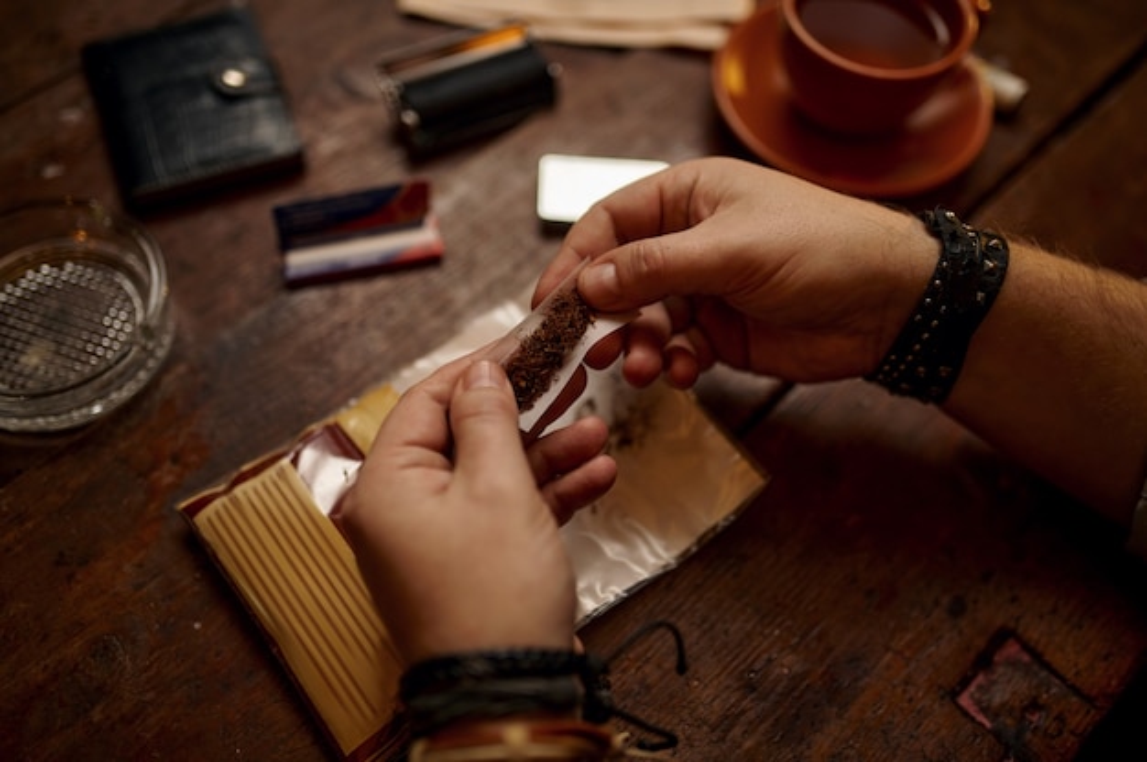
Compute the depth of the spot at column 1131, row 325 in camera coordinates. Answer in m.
0.453 m
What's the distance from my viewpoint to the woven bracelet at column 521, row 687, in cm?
34.6 cm
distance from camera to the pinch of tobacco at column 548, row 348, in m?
0.437 m
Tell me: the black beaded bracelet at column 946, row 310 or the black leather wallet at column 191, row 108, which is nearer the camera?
the black beaded bracelet
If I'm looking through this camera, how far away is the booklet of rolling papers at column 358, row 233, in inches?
20.4 in
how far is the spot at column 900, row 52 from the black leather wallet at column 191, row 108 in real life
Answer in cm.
33.0 cm
